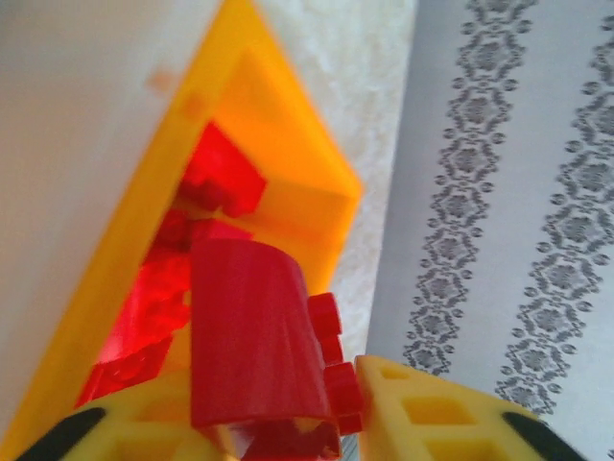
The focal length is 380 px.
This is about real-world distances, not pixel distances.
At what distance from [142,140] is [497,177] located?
18.32 inches

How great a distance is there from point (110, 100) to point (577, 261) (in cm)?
50.6

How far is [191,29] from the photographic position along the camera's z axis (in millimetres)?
86

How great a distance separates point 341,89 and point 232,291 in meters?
0.270

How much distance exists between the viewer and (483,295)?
0.498m

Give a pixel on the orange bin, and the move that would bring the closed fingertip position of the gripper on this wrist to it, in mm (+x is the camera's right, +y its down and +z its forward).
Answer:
(288, 154), offset (-6, -68, 66)

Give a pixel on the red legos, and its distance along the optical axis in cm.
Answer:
(221, 178), 16.4 cm

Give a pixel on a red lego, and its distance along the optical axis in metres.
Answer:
(249, 327), 0.067 metres

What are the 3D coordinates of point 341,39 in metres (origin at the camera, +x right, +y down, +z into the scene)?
(0.031, -0.148, 0.287)

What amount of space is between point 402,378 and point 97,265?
0.221 ft

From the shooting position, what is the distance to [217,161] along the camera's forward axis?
0.525 ft

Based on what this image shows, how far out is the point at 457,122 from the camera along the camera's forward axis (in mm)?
464

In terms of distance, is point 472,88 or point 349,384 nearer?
point 349,384

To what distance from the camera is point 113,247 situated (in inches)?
3.17

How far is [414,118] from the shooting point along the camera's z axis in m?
0.489

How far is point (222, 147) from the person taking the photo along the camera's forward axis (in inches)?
6.31

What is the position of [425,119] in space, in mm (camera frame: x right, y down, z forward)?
(160, -146, 483)

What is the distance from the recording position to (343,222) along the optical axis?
0.188 meters

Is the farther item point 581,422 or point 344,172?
point 581,422

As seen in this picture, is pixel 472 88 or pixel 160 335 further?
pixel 472 88
